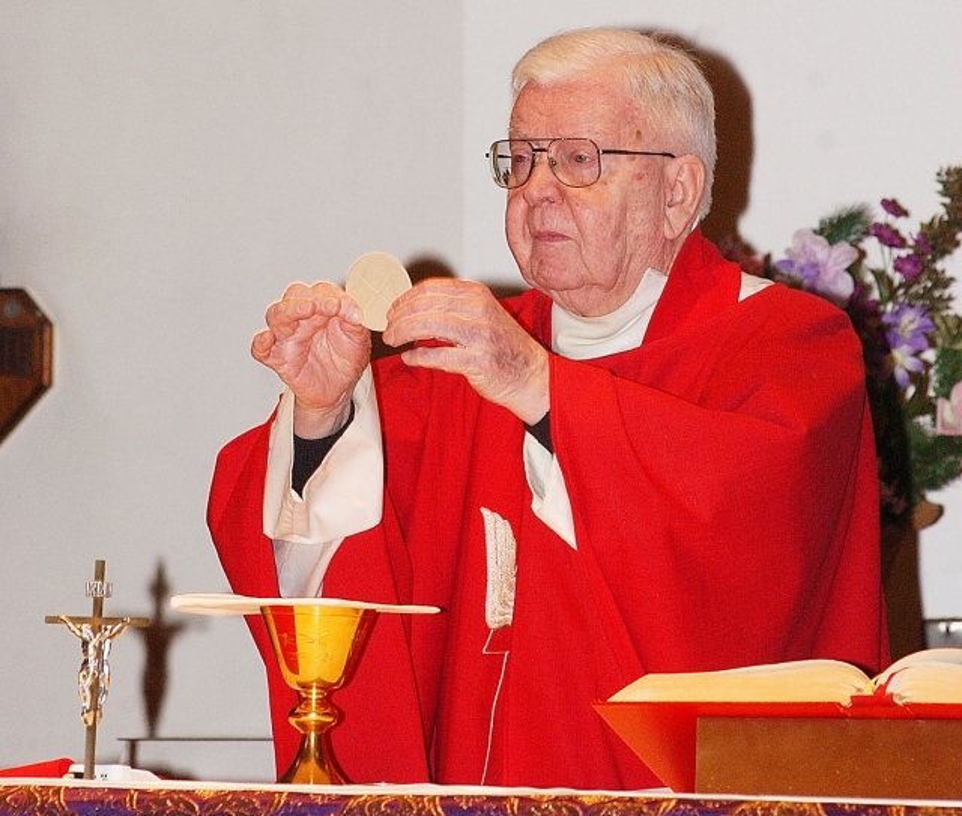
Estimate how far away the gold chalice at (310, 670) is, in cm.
443.7
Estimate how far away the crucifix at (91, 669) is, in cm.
455.9
